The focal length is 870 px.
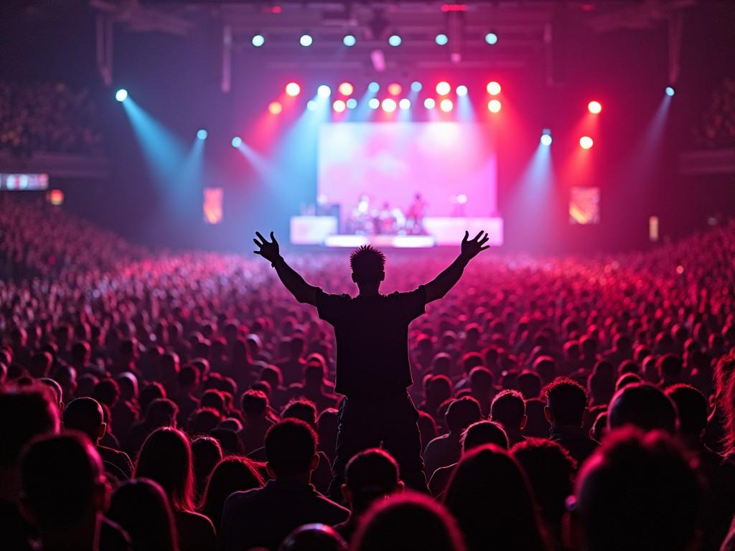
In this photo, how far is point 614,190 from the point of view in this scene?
35.7 metres

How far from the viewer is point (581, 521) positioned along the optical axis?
213 cm

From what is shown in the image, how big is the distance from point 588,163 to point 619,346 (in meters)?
26.9

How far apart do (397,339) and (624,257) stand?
26.1m

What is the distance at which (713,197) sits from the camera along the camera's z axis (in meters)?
33.6

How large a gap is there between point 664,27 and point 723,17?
216 centimetres

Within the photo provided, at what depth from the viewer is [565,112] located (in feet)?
115

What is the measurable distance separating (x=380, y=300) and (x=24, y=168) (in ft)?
95.7

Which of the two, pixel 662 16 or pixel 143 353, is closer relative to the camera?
pixel 143 353

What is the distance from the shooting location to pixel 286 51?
3334cm

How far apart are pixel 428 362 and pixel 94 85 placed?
3049cm

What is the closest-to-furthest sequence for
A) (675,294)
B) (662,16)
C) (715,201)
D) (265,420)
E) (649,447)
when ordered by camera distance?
(649,447) → (265,420) → (675,294) → (662,16) → (715,201)

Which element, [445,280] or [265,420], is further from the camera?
[265,420]

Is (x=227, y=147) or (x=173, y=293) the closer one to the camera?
(x=173, y=293)

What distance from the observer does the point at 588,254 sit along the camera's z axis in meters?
34.2

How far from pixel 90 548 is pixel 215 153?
35387mm

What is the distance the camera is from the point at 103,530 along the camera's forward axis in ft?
8.79

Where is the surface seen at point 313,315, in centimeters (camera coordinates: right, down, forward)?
(-92, 68, 1470)

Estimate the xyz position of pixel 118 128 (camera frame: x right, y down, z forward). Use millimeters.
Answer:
(-10736, -6318, 37281)

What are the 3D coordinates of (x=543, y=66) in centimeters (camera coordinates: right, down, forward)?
(685, -813, 3366)

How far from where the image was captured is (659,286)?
1658 cm

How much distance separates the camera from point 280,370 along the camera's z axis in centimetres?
958

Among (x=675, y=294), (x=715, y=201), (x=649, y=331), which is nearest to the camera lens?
(x=649, y=331)
